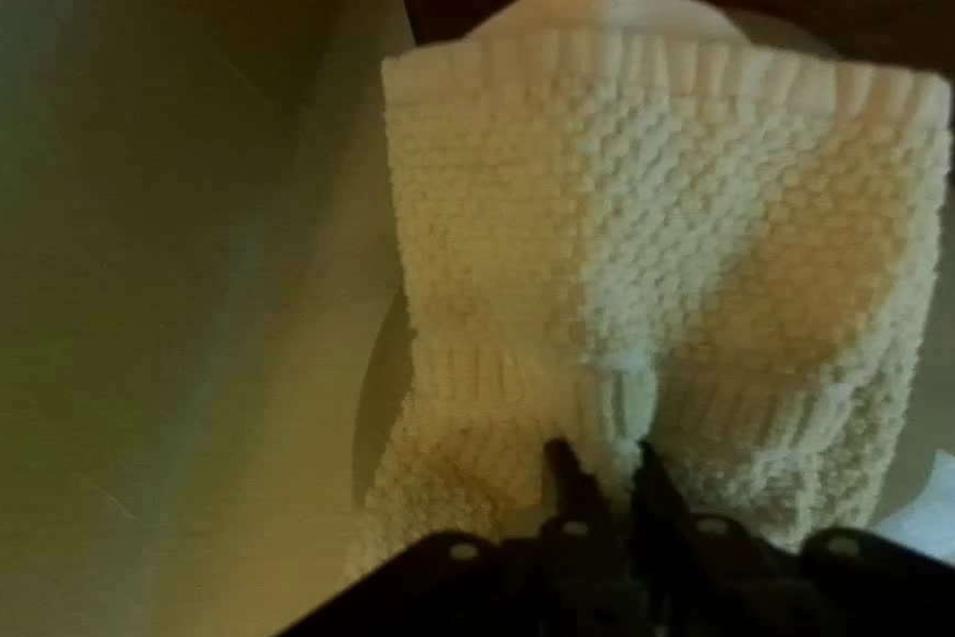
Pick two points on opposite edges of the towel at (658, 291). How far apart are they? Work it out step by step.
Physical size ≈ 10.3 cm
Opposite edges: (403, 279), (930, 304)
Size in pixels = √((930 − 403)² + (304 − 279)²) = 528 px
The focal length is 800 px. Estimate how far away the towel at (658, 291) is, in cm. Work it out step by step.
Distance from the camera = focal length × physical size ÷ size in pixels = 800 × 10.3 ÷ 528 = 15.6 cm
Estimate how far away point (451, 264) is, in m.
0.160
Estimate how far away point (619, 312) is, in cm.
15.1
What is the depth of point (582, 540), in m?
0.124
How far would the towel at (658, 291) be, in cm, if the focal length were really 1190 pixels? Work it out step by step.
Distance from the camera = focal length × physical size ÷ size in pixels = 1190 × 10.3 ÷ 528 = 23.2 cm
